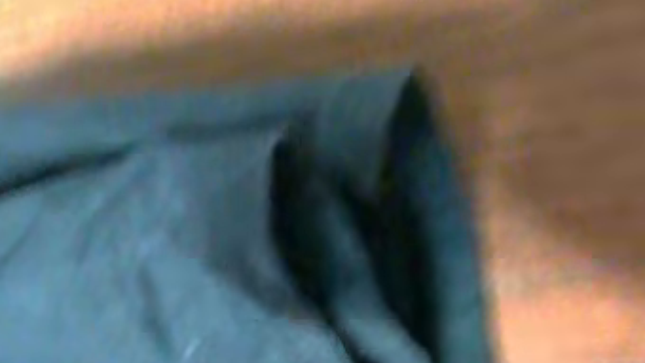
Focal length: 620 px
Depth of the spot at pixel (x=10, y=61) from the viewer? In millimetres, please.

The camera is 219 mm from the spot at pixel (x=10, y=61).

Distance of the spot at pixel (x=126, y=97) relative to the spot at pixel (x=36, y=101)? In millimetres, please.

Straight line: 40 mm.

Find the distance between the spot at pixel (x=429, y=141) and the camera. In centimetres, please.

Maybe 16.7 cm.

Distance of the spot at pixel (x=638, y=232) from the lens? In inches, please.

The camera is 5.9 in from the spot at pixel (x=638, y=232).

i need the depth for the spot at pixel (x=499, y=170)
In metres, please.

Estimated at 0.161 m.

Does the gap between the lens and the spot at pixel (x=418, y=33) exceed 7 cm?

Yes.

